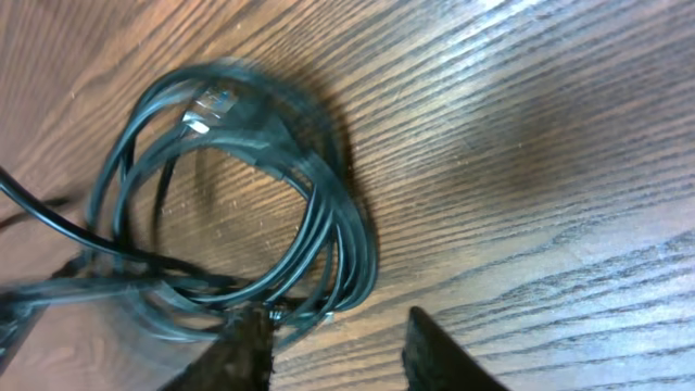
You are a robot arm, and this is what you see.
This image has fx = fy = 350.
Prompt: what depth is the point at 496,146 at
No need to be exact. Spell it out.
Response: Twelve centimetres

Prompt: Is the point at 53,316 nearer the camera than the point at 498,267 is? Answer yes or no.
Response: No

Prompt: The point at 496,146 is how far from the point at 351,84? No need to be exact. Spell it out.
Response: Six centimetres

Prompt: Distance from the point at 557,88 to the point at 39,103? No need to be exact. Spell it out.
Response: Thirty-one centimetres

Prompt: What's the depth to the point at 39,103? No need to be exact. Spell it out.
Response: Twenty-four centimetres

Prompt: In this picture, how far from the camera is the point at 351,84? No need to be exact. Spell it out.
Response: Thirteen centimetres

Prompt: How far is the point at 557,88 from me, looking through this camera? No need to be exact. Spell it out.
Response: Ten centimetres

Prompt: Find the distance between the point at 147,360 and the camera. No need to be exact. Spell it out.
Response: Twenty-eight centimetres

